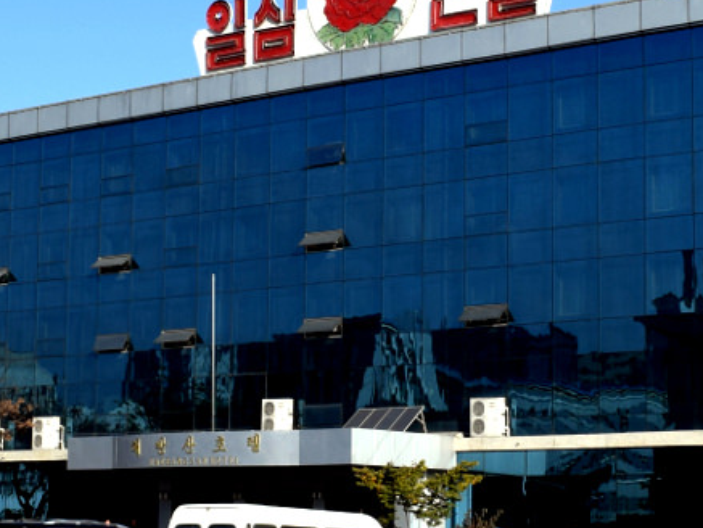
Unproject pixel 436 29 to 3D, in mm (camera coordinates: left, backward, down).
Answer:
(-2418, -51786, -6622)

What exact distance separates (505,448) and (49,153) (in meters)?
20.4

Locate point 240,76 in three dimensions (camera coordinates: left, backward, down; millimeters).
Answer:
(3355, -56118, -5704)

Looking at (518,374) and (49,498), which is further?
(49,498)

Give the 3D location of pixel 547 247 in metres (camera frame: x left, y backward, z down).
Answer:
(-5.26, -48.91, -0.45)

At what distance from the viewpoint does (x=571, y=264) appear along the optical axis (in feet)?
159

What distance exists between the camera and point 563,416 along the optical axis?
4806 cm

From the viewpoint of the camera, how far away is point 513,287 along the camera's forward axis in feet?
162

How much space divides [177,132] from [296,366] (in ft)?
29.4

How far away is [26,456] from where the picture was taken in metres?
58.8

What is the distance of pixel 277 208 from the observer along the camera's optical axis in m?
54.8

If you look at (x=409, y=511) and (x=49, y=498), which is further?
(x=49, y=498)

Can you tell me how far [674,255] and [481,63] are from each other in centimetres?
840

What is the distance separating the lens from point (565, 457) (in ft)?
157

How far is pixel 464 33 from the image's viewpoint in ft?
168

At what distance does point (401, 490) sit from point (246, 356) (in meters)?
12.4

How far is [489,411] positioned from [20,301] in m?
18.9

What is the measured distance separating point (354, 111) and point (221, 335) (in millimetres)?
7913

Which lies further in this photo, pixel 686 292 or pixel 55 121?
pixel 55 121

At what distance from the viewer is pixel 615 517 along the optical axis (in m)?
46.9

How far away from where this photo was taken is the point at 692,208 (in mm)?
46428
